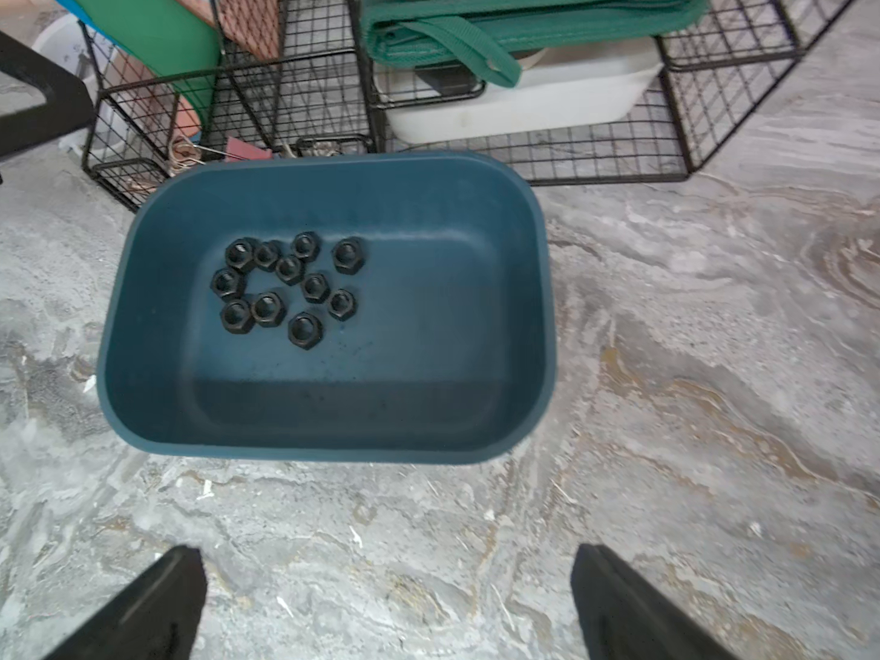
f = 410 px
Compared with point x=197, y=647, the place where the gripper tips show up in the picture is higher.
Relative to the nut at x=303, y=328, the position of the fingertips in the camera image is lower.
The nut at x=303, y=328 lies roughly 21 cm from the fingertips.
